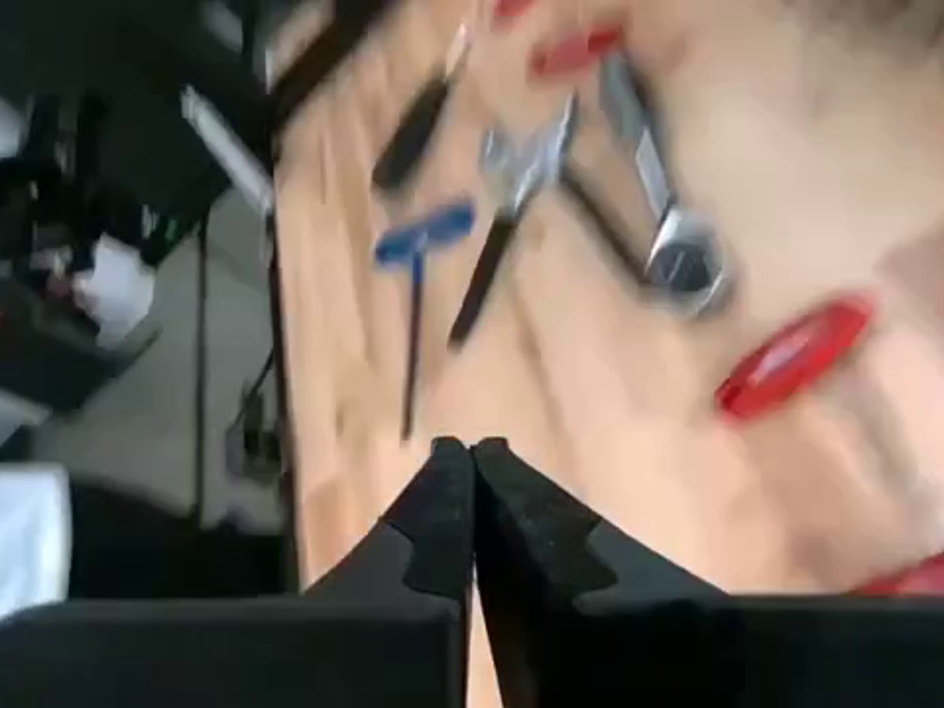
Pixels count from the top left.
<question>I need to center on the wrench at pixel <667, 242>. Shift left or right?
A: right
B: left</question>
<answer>A</answer>
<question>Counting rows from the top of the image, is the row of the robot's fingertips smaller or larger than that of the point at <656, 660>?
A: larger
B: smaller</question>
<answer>B</answer>
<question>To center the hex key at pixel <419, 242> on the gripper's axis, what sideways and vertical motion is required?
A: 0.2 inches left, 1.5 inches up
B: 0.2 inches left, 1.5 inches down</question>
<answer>B</answer>
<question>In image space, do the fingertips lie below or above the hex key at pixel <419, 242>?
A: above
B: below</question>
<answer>B</answer>
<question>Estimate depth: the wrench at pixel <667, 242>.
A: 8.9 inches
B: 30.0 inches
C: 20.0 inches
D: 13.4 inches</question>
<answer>D</answer>
